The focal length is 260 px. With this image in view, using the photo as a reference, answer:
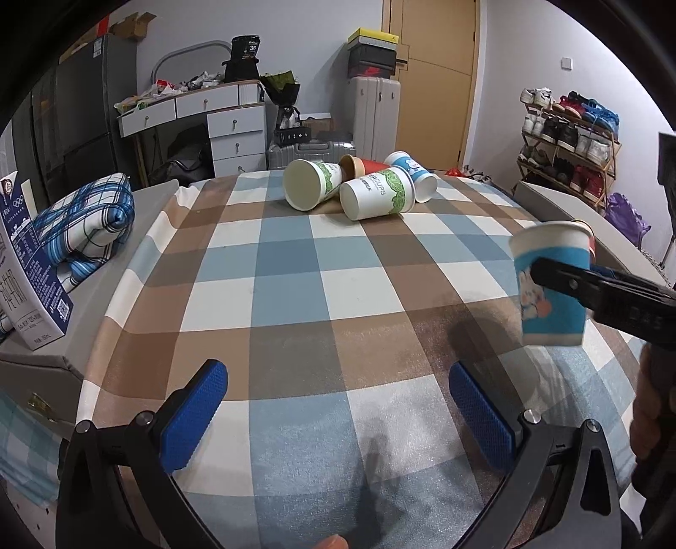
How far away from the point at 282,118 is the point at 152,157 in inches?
43.74

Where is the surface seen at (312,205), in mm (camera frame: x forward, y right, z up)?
(343, -35, 114)

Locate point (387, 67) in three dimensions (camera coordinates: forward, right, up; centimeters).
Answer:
(119.8, 32.2, 142.4)

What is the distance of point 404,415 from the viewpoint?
149mm

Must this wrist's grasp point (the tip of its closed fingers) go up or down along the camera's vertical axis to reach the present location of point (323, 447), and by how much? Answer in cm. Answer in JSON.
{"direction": "down", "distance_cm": 5.8}

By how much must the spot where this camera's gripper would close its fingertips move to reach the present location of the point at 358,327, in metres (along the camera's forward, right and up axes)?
(0.073, 0.017, 0.004)

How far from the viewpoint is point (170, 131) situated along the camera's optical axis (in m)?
1.404

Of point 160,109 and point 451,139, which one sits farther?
point 451,139

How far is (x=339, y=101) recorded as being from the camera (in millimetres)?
1619

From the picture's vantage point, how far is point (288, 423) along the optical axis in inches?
5.61

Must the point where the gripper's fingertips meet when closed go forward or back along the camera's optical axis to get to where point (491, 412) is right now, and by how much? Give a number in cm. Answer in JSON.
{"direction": "back", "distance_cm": 6.1}

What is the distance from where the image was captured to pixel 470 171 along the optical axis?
184.0cm

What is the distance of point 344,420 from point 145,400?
143mm

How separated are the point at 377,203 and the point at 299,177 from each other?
114 millimetres

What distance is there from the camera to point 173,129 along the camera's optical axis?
1.398 m

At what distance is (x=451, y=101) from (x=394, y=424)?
249.8cm

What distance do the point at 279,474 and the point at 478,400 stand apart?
0.370 feet

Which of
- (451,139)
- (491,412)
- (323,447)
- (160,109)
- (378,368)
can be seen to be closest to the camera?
(491,412)

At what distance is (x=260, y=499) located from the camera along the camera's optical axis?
0.104m

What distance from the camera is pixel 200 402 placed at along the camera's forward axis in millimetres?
81

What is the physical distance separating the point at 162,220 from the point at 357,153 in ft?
4.815

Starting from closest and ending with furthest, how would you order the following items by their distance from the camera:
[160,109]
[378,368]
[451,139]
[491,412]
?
[491,412], [378,368], [160,109], [451,139]

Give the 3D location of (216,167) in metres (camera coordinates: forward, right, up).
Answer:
(1.377, -0.753, 0.759)

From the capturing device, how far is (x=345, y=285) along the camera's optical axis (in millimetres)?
241

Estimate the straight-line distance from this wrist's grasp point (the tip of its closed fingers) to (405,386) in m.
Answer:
0.066

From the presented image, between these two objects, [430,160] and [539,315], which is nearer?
[539,315]

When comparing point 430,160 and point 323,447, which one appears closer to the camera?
point 323,447
